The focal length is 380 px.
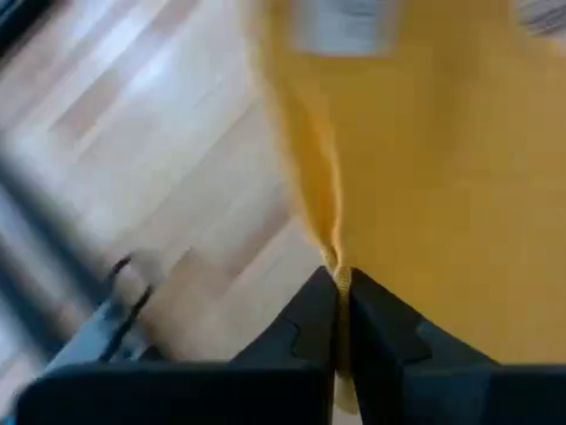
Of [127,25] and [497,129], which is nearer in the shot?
[497,129]

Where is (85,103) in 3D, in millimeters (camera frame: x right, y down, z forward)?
(-177, -98, 353)

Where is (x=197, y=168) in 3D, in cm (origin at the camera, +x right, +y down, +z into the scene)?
(-7.0, -3.6, 32.1)

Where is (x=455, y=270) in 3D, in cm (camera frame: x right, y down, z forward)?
(9.9, 3.3, 21.3)

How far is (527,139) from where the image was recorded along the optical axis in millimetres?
224

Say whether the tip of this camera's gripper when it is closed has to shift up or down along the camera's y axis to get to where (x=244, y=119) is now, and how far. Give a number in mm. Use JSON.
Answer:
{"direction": "up", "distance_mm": 96}

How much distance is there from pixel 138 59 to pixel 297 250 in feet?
0.730

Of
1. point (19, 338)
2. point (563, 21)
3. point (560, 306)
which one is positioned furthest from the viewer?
point (19, 338)

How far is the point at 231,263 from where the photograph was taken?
305 mm

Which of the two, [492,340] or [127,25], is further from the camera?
[127,25]

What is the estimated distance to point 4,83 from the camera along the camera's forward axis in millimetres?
376

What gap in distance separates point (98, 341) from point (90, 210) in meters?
0.111

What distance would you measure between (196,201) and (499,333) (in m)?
0.235

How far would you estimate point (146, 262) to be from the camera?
320 millimetres

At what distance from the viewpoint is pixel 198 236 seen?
1.028 ft

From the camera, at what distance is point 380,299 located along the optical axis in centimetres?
8.2

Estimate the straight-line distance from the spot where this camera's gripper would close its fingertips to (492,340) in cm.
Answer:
14.9

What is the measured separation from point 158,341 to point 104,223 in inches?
4.35

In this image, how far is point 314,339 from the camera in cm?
6.5

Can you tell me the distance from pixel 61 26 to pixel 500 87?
1.257 feet

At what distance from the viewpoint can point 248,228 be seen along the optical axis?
0.305 meters

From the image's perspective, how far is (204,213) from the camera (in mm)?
315

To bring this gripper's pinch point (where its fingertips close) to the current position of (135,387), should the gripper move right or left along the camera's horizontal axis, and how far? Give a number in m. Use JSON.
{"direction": "left", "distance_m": 0.030}

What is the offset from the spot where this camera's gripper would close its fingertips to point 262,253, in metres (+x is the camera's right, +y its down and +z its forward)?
(-0.032, 0.012, 0.192)

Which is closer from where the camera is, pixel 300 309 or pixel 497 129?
pixel 300 309

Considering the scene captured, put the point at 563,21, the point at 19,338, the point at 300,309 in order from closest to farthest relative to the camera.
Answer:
the point at 300,309
the point at 563,21
the point at 19,338

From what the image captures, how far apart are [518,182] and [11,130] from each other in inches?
16.70
